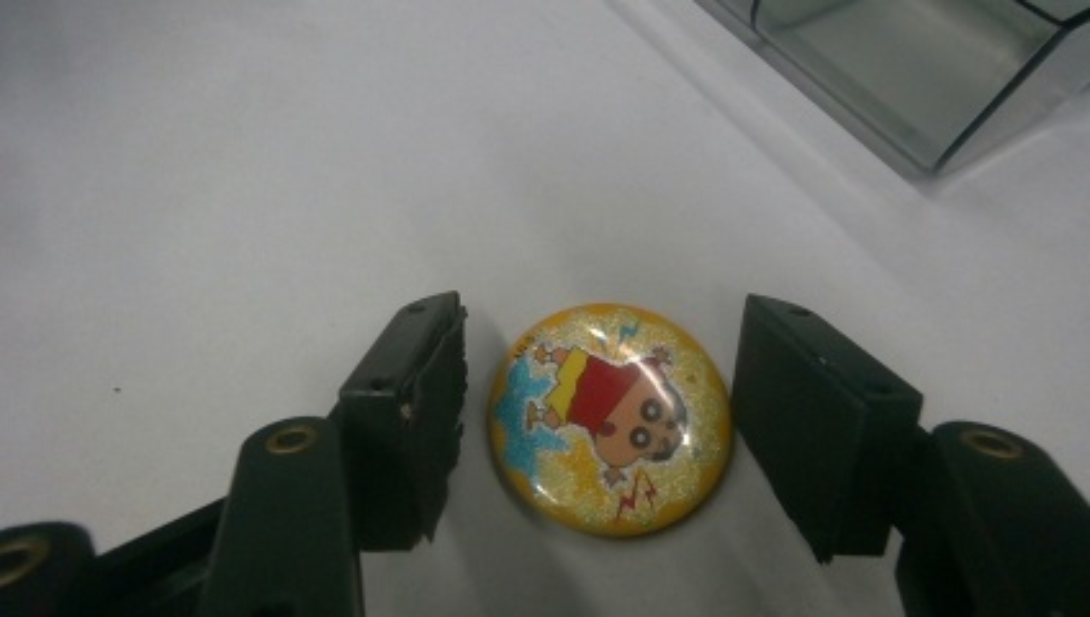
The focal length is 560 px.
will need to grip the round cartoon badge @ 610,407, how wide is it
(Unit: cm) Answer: About 4.4 centimeters across.
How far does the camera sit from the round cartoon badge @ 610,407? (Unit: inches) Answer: Around 4.0 inches.
